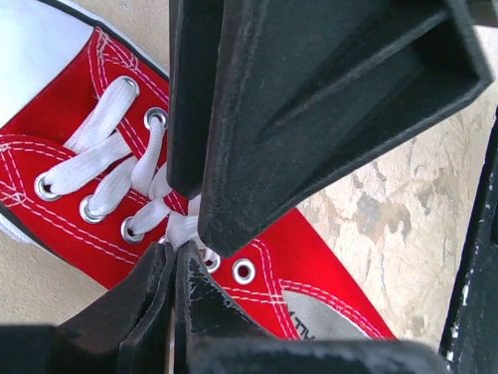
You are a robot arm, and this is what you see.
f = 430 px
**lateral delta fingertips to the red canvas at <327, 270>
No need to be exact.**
Right 6 centimeters

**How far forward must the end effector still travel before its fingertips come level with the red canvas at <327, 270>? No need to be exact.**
1 centimeter

